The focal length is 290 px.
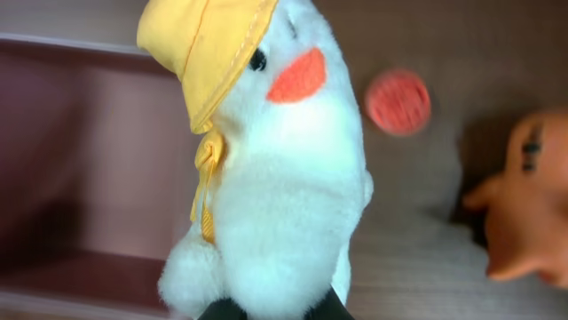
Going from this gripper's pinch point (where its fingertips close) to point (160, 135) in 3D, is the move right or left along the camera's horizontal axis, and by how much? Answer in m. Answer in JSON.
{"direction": "left", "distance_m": 0.114}

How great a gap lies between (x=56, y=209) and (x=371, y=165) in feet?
1.00

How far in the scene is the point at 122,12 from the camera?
263 mm

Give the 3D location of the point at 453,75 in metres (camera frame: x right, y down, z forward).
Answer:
(0.155, -0.075, 0.257)

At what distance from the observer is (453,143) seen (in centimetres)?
26.4

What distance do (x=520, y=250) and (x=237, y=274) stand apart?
0.806 ft

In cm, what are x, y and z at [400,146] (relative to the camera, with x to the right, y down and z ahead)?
(11.0, -1.2, 26.6)

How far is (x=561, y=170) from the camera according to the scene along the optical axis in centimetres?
20.1

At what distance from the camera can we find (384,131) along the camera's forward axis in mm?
265

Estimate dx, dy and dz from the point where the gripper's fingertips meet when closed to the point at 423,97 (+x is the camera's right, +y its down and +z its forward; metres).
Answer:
(0.119, -0.086, 0.145)

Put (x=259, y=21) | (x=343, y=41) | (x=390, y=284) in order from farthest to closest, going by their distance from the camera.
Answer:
(x=390, y=284) → (x=343, y=41) → (x=259, y=21)

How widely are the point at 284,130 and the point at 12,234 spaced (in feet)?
1.09

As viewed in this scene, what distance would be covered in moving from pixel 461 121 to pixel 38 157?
397 mm

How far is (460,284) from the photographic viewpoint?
10.90 inches

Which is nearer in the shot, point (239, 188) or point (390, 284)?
point (239, 188)

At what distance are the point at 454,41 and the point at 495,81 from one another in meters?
0.05

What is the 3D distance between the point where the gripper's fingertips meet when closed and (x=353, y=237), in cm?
19.9

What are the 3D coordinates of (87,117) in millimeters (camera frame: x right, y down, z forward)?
(-184, -39, 271)

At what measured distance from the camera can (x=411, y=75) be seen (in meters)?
0.24

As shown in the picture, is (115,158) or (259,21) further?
(115,158)

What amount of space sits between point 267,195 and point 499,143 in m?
0.28

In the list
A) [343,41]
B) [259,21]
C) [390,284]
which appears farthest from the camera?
[390,284]

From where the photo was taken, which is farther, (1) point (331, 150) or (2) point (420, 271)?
(2) point (420, 271)

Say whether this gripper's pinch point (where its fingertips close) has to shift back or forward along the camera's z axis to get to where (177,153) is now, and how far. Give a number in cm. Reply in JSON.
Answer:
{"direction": "forward", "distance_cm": 17.7}

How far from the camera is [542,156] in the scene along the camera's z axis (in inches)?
8.14

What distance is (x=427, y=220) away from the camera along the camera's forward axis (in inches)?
10.71

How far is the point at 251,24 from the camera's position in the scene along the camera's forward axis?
0.231ft
